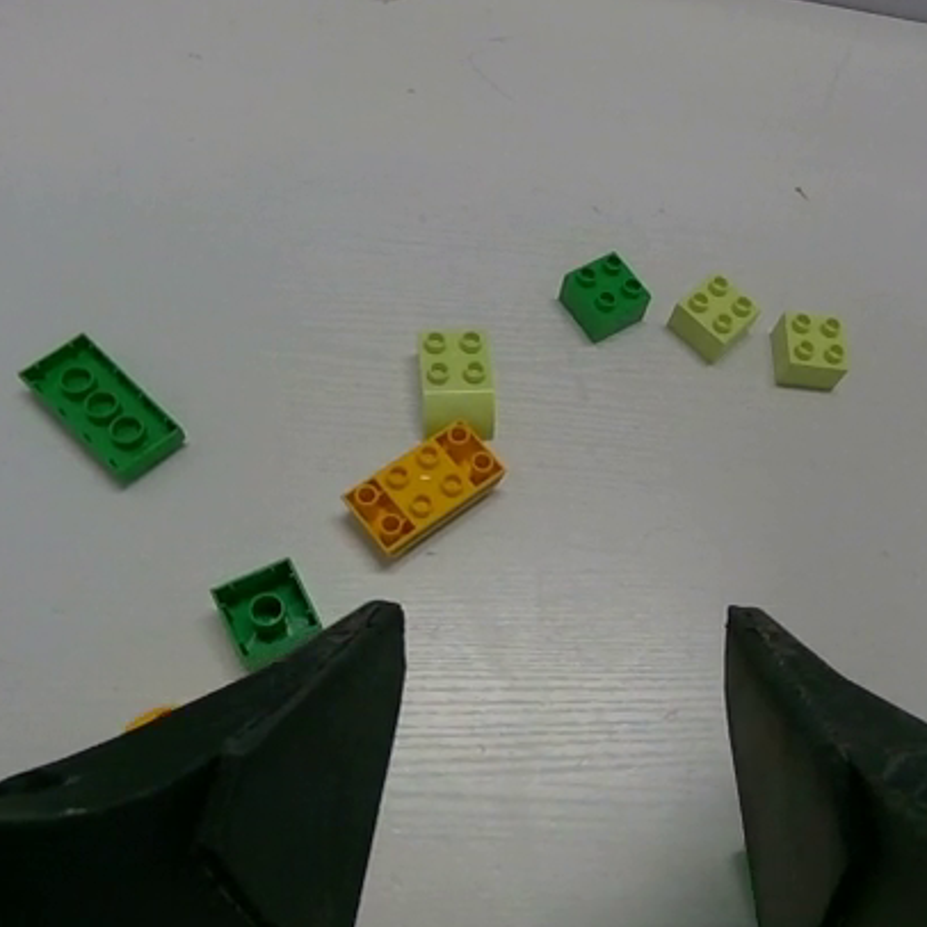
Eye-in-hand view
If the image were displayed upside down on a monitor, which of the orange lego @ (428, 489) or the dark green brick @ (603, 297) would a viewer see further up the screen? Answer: the orange lego
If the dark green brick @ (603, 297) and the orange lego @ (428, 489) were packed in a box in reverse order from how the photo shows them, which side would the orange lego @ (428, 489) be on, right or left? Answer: right
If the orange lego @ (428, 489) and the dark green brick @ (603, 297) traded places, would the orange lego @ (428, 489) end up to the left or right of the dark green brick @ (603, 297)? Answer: right
